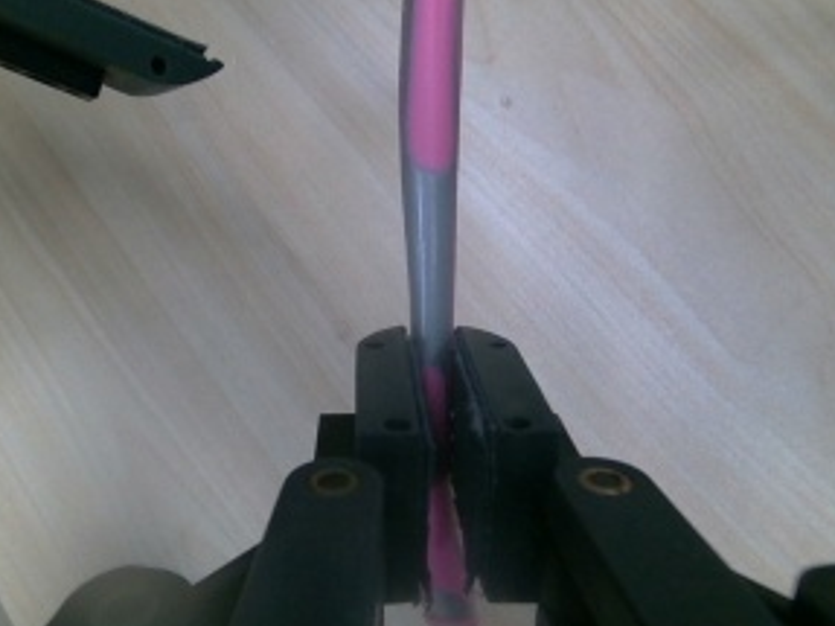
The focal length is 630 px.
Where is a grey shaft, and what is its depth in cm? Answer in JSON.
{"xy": [429, 187], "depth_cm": 8.3}
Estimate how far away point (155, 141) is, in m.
0.22
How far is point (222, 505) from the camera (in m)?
0.20
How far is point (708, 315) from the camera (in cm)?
17.3
